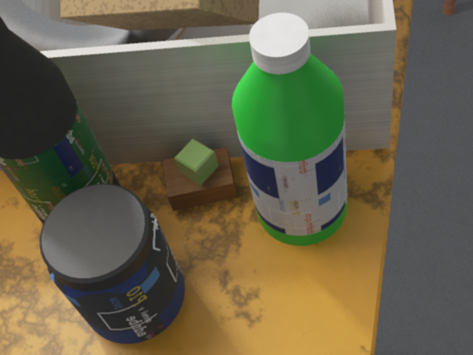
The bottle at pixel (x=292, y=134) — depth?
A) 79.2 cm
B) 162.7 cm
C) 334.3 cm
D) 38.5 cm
D
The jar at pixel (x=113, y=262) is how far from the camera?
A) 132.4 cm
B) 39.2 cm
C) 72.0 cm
B
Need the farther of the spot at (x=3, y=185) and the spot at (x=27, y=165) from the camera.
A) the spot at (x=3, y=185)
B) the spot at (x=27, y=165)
A
